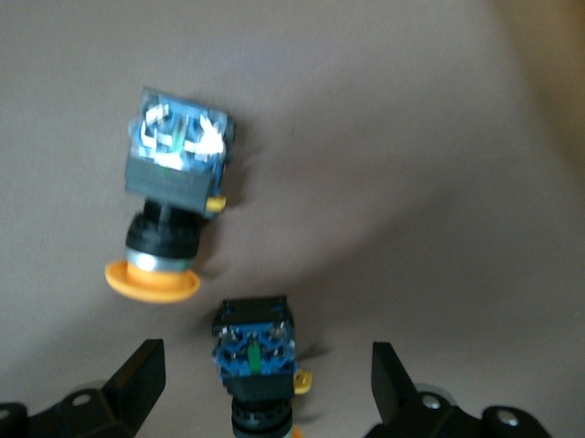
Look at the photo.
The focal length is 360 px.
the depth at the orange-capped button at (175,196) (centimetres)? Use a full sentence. The estimated depth of the orange-capped button at (175,196) from the camera is 13.6 centimetres.
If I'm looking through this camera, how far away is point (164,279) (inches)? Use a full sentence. From the viewpoint of this photo, point (164,279) is 5.7 inches away.
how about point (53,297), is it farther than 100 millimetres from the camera Yes
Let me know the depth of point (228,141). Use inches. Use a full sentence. In camera coordinates, point (228,141) has a depth of 5.5 inches.
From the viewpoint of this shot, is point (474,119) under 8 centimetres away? No
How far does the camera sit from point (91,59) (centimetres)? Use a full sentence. Along the camera's viewing axis, point (91,59) is 15.3 centimetres out.
